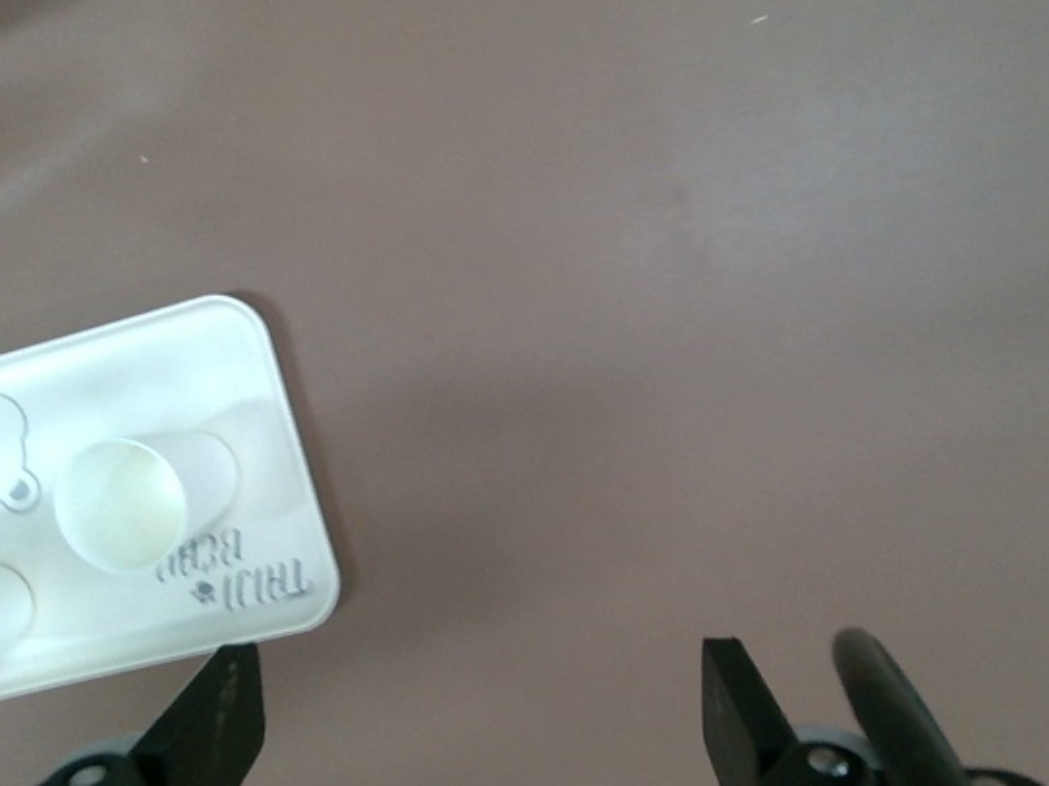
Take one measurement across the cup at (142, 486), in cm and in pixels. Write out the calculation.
Actual span ≈ 7.5 cm
Edges: (109, 440), (181, 541)
Span in pixels = √((181 − 109)² + (541 − 440)²) = 124 px
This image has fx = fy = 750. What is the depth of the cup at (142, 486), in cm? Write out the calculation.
Distance = focal length × actual span ÷ span in pixels = 750 × 7.5 ÷ 124 = 45.4 cm
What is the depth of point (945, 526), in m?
0.44
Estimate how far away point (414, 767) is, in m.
0.49
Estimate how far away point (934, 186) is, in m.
0.42
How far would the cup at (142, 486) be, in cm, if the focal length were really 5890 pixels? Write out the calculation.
Distance = focal length × actual span ÷ span in pixels = 5890 × 7.5 ÷ 124 = 356.2 cm
